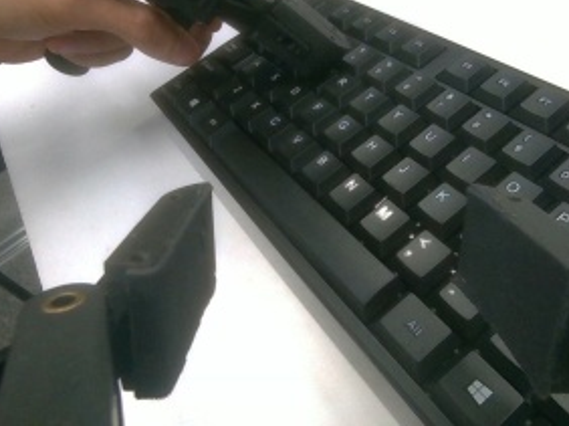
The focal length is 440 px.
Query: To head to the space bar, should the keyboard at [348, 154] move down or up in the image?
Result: down
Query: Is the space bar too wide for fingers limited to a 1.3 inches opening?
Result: no
